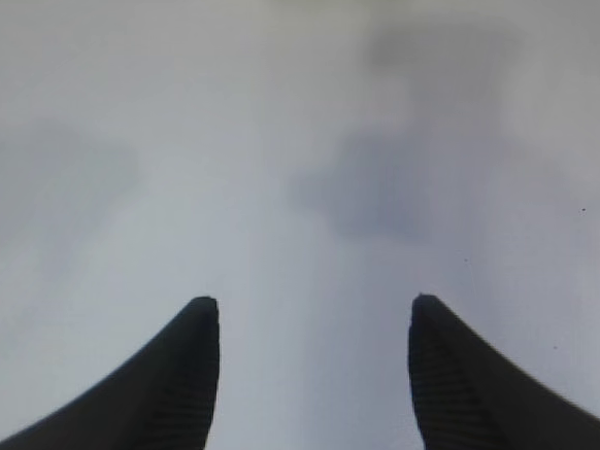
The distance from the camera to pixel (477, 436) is 8 centimeters.
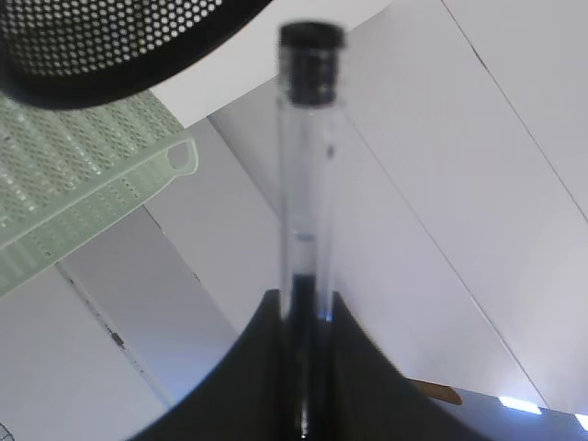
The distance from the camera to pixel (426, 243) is 122 centimeters.
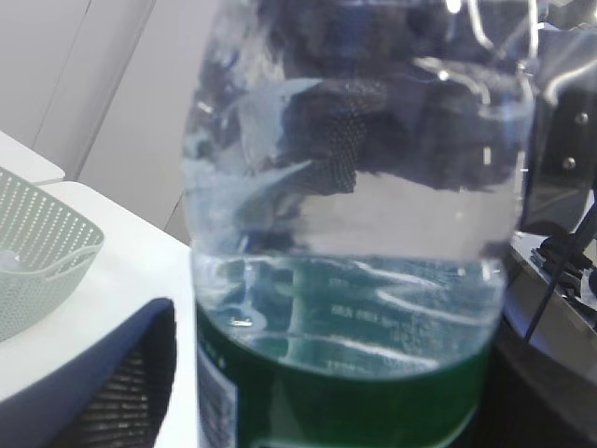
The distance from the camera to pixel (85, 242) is 51 centimeters.
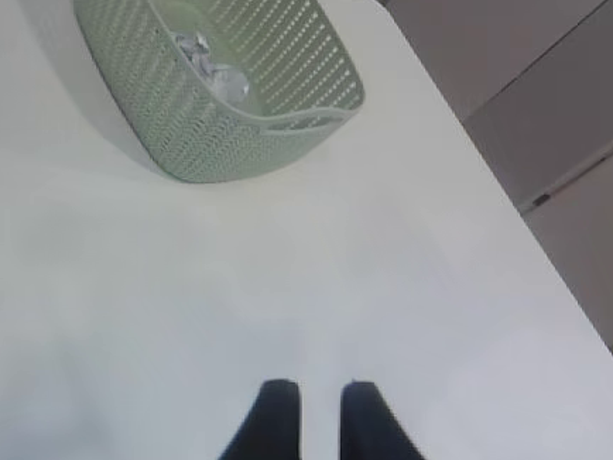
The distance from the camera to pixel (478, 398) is 53 centimeters.
